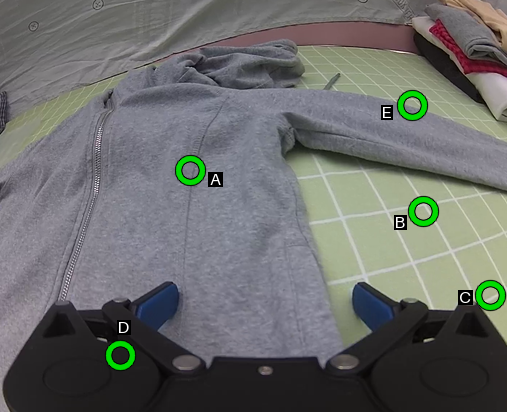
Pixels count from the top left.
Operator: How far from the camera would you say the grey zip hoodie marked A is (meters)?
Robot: About 0.215 m.
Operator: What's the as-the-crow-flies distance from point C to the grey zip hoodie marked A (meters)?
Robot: About 0.252 m.
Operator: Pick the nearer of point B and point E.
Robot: Point B.
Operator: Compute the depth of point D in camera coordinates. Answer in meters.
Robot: About 0.052 m.
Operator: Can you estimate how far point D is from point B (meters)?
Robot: About 0.216 m.
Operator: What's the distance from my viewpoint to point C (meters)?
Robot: About 0.129 m.
